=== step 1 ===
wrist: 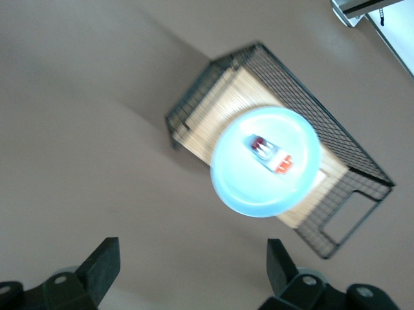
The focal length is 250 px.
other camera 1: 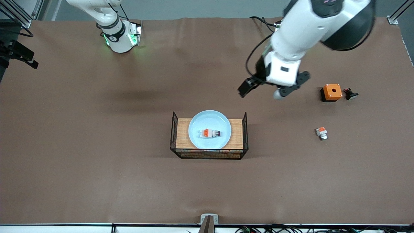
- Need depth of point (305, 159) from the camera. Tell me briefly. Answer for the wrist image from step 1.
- Approximately 435 millimetres.
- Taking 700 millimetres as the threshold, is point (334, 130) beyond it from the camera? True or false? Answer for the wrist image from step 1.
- False.
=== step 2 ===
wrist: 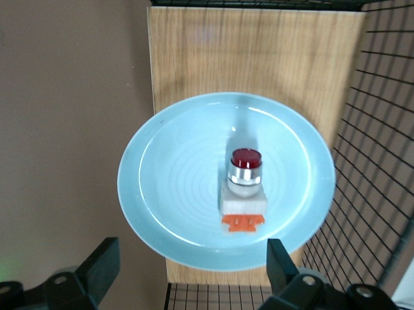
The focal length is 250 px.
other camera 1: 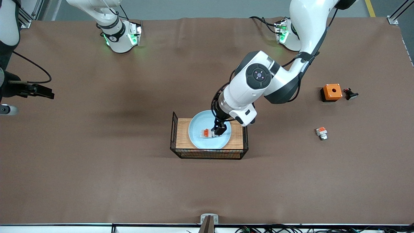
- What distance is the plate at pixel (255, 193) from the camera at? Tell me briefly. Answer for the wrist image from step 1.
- Around 436 millimetres.
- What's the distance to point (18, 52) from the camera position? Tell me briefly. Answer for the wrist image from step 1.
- 443 millimetres, roughly.
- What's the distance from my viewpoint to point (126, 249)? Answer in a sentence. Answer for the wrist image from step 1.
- I'd say 590 millimetres.
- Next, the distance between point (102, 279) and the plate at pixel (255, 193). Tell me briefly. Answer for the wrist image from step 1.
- Approximately 337 millimetres.
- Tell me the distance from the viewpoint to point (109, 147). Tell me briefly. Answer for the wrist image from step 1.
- Depth: 518 millimetres.
